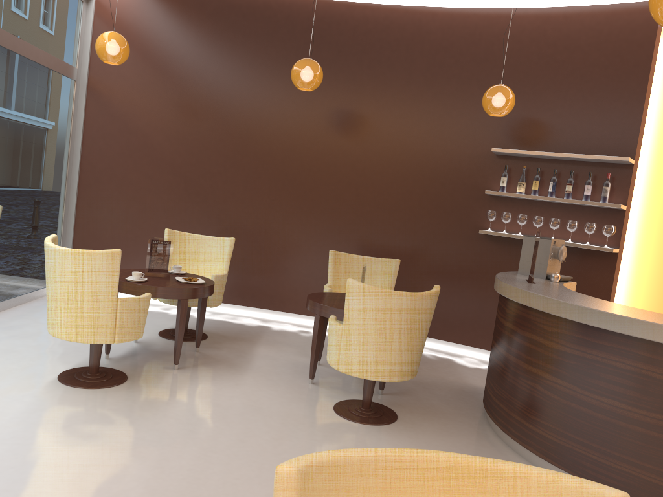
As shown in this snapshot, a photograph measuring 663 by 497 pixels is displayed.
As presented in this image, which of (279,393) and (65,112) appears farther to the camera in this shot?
(65,112)

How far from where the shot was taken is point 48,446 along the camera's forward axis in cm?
313

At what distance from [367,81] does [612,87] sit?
2.57m

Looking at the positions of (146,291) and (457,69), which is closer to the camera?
(146,291)

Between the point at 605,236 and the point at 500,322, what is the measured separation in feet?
7.03

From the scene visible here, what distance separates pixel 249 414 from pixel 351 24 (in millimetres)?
4650

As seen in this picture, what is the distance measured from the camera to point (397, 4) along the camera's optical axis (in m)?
6.71

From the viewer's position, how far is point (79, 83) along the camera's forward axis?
6.75 metres

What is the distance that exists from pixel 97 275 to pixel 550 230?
445cm

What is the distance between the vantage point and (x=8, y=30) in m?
5.22

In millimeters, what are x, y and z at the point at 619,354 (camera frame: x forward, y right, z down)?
(3245, 1630, 598)

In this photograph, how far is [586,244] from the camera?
18.6 feet

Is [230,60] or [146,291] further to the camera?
[230,60]

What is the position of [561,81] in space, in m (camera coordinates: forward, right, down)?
(5.94, 2.38, -1.72)

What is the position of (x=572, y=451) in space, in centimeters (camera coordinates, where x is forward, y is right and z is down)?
(343, 144, 121)

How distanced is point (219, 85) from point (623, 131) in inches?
174

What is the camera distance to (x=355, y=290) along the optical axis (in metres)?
3.83

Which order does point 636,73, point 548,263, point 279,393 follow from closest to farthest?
1. point 279,393
2. point 548,263
3. point 636,73

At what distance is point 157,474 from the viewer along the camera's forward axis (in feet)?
9.79

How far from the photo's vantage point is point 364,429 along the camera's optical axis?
3.93 m

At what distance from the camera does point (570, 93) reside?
590 cm

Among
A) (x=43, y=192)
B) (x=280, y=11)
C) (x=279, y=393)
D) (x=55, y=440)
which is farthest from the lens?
(x=280, y=11)

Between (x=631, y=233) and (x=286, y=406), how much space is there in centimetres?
439
